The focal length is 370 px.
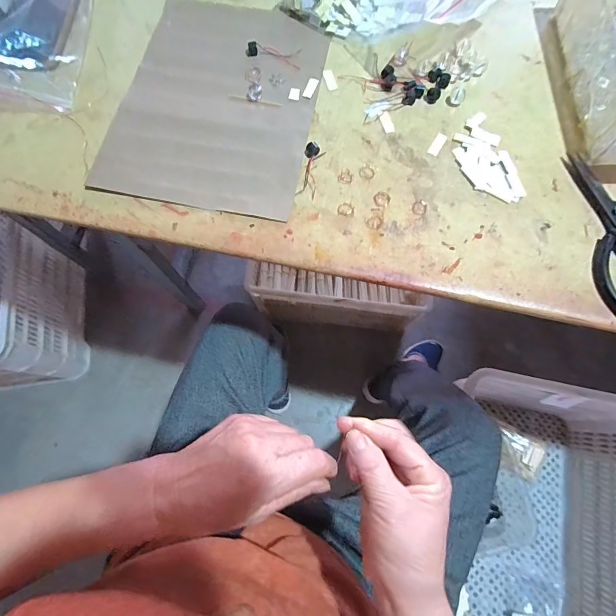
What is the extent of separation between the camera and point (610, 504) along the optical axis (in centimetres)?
83.7

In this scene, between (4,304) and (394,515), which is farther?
(4,304)

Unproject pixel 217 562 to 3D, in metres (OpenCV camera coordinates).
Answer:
(-0.076, 0.213, 0.310)

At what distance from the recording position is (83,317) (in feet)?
3.654

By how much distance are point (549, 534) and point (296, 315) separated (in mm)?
850

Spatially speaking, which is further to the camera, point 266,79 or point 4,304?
point 4,304

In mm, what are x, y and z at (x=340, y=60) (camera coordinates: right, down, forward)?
(38, -285, 428)

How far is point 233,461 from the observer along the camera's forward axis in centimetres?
25.6

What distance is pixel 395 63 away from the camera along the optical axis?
16.51 inches

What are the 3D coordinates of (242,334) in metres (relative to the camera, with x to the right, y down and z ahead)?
(-0.101, 0.041, 0.576)

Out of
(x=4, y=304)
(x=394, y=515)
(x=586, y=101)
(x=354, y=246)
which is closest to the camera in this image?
(x=394, y=515)

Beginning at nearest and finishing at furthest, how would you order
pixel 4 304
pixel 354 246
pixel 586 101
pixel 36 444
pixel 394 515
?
pixel 394 515, pixel 354 246, pixel 586 101, pixel 4 304, pixel 36 444

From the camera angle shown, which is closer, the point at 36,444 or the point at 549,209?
the point at 549,209

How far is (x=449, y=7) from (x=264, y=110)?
0.198m

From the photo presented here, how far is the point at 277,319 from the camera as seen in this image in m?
1.040

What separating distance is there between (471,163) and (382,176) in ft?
0.305

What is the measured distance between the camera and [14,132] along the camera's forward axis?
0.401m

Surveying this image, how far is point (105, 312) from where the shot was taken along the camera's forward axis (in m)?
1.132

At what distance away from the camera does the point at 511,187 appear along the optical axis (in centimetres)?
37.2

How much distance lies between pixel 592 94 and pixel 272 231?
0.355 metres

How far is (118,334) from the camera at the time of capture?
3.674 feet

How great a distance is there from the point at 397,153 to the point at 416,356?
0.724 m

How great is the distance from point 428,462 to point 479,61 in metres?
0.425
